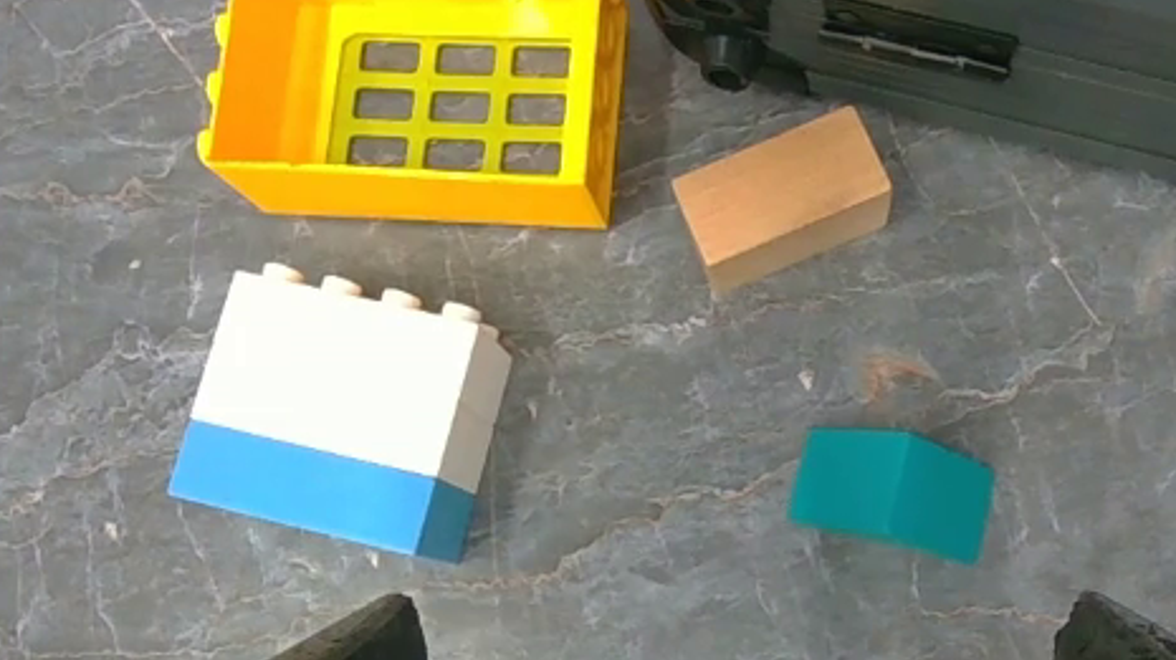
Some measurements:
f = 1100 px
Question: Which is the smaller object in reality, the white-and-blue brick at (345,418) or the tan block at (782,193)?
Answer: tan block

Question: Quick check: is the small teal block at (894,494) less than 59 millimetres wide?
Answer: yes

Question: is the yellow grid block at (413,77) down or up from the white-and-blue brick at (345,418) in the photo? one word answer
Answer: up

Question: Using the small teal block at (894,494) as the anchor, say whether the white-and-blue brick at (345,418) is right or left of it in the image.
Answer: left

